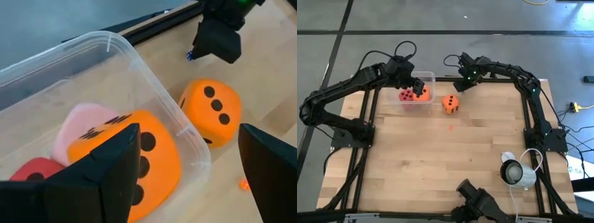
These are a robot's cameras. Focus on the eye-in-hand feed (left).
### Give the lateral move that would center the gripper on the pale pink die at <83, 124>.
Left 10.3 cm

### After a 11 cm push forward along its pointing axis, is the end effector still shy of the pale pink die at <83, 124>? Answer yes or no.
Yes

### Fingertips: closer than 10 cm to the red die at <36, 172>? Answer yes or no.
No

